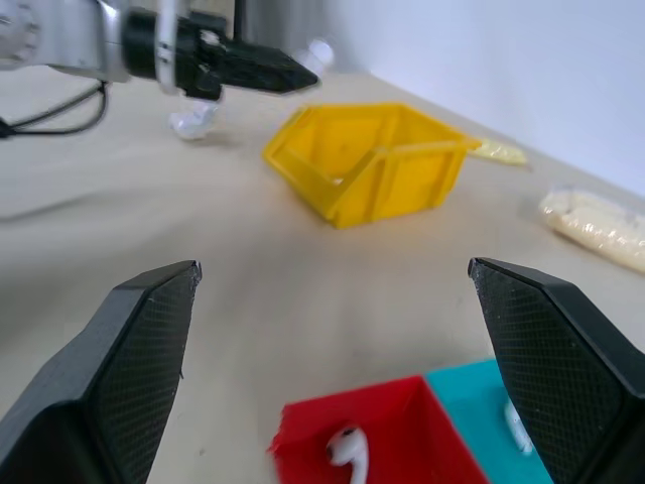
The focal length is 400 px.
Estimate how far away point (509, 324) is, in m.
0.084
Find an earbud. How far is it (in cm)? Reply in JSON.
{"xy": [347, 450], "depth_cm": 17.9}
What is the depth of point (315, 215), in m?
0.404
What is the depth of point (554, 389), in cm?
6.9
